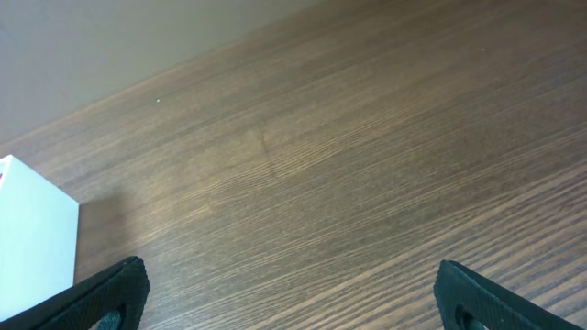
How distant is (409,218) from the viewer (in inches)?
9.51

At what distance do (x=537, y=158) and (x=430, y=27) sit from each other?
261mm

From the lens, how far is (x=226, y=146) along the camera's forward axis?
366 millimetres

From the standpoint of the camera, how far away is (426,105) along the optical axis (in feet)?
1.053

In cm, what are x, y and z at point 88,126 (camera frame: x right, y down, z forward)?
(-34.3, -6.3, 50.1)

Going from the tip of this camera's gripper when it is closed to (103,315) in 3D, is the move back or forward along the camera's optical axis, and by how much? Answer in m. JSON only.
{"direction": "back", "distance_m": 0.021}

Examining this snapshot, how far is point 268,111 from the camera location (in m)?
0.392

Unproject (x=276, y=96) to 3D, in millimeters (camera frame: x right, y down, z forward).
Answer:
(-20, -92, 410)

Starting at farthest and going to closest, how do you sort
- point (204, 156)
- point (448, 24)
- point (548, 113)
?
point (448, 24), point (204, 156), point (548, 113)

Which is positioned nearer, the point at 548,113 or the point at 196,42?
the point at 548,113

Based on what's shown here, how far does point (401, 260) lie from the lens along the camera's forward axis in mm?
221

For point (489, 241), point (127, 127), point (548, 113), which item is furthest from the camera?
point (127, 127)

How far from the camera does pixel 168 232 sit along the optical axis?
0.299 metres

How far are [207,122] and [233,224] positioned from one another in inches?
7.18

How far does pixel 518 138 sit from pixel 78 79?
65.6 cm

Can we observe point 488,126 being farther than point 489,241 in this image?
Yes

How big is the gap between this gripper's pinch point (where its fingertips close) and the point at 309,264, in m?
0.151

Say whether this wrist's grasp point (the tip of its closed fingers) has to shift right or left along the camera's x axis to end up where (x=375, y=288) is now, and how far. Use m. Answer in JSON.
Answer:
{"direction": "right", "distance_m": 0.061}

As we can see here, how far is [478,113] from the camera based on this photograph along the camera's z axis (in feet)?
0.971

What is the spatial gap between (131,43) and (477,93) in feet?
1.781

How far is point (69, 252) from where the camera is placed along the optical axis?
0.298 metres

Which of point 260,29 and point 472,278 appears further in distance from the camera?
point 260,29

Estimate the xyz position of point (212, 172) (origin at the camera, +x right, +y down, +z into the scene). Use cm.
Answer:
(-9.0, 1.0, 34.0)

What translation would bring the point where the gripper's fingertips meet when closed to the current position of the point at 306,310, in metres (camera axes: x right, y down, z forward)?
(0.012, 0.072, 0.120)

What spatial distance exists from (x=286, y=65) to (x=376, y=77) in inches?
5.77

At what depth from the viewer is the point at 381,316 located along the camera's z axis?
0.200m

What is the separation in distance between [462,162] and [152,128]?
403mm
